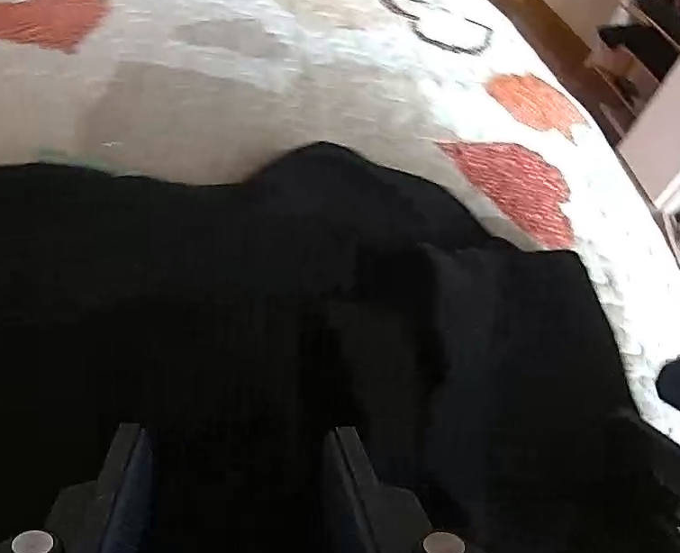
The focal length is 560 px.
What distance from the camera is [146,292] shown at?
0.146 m

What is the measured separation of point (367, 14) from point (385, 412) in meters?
0.345

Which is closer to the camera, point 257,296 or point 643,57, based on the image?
point 257,296

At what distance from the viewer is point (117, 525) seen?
0.075m

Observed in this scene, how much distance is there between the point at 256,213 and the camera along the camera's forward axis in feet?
0.609

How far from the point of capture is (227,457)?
13.2 cm

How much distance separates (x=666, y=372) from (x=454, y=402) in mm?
93

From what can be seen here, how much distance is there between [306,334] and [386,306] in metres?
0.031

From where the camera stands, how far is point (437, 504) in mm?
149

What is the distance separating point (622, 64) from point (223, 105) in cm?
228.8

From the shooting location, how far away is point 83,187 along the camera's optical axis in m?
0.163

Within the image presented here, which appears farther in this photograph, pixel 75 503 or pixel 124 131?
pixel 124 131

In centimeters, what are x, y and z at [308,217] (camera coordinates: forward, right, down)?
(19.3, -1.1, -2.1)

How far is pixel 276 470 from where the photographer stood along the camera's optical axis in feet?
0.443

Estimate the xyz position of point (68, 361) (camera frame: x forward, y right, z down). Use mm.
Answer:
(125, -67, 21)

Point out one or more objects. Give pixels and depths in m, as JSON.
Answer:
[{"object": "quilted bedspread", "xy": [151, 20], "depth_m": 0.306}, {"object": "black pants", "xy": [79, 335], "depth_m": 0.130}]

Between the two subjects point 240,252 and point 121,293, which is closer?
point 121,293

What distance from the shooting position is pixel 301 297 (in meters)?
0.169
